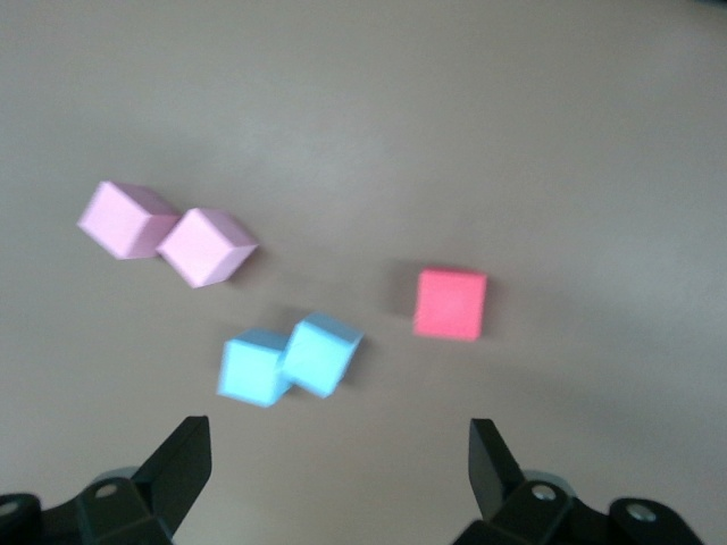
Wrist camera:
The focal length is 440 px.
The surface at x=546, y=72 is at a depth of 44 centimeters.
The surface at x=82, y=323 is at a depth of 56 centimeters.
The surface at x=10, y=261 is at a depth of 57 centimeters.
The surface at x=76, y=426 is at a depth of 58 centimeters.
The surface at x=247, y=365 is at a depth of 47 centimeters.
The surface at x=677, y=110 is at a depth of 43 centimeters.
